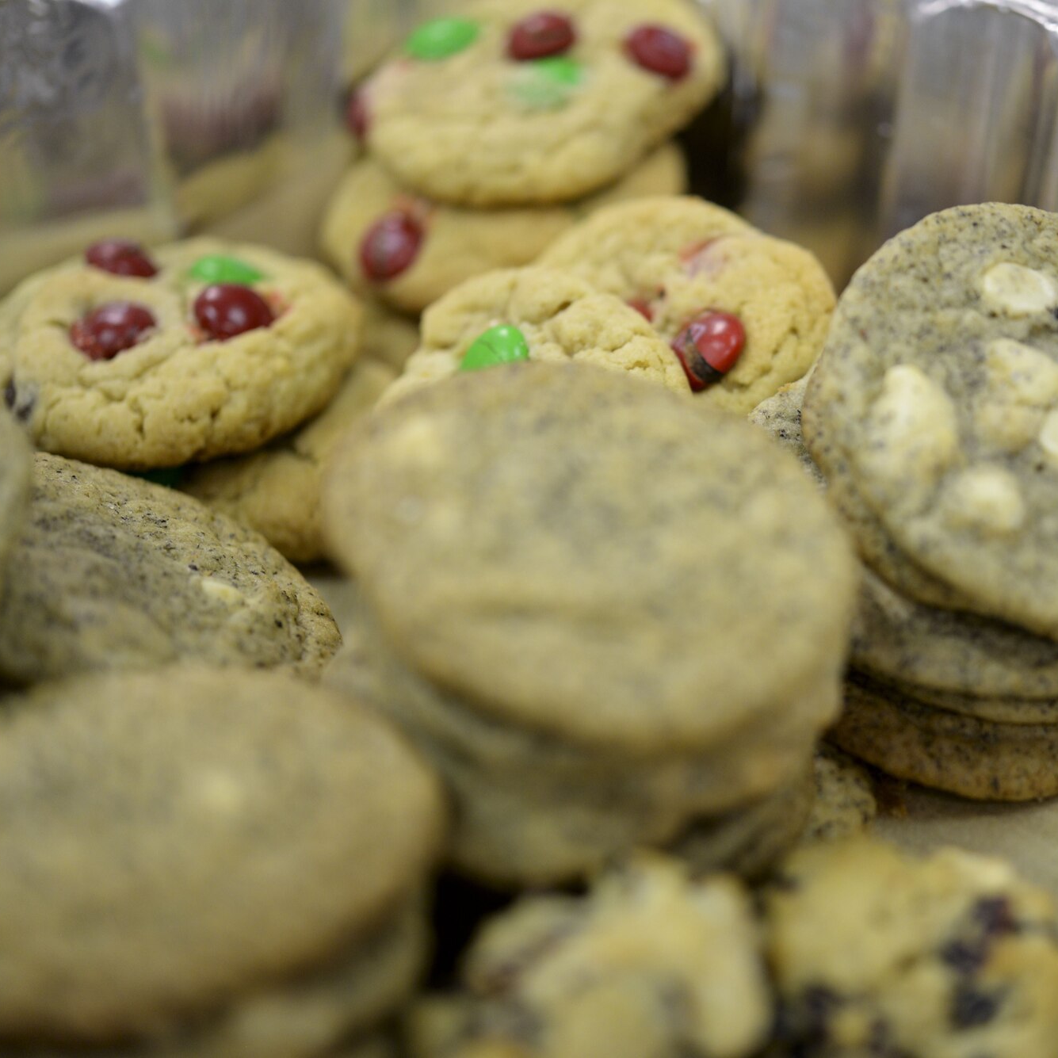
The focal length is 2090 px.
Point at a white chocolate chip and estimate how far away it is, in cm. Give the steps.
Location: (910, 428)
Edges: (907, 479), (914, 368)
Apparent size = sqrt((914 - 907)^2 + (479 - 368)^2) = 111 px
True size: about 1.5 cm
Distance from the camera = focal length * true size / apparent size = 2090 * 1.5 / 111 = 28.2 cm
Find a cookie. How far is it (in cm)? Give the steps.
Location: (619, 563)
Edges: (329, 472), (842, 634)
Apparent size = sqrt((842 - 329)^2 + (634 - 472)^2) = 538 px
True size: about 6.7 cm
Distance from the camera = focal length * true size / apparent size = 2090 * 6.7 / 538 = 26.0 cm
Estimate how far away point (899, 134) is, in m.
0.406
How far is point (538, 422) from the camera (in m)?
0.272
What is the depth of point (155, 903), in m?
0.237
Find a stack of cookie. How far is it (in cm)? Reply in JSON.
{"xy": [1033, 490], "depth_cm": 29.2}
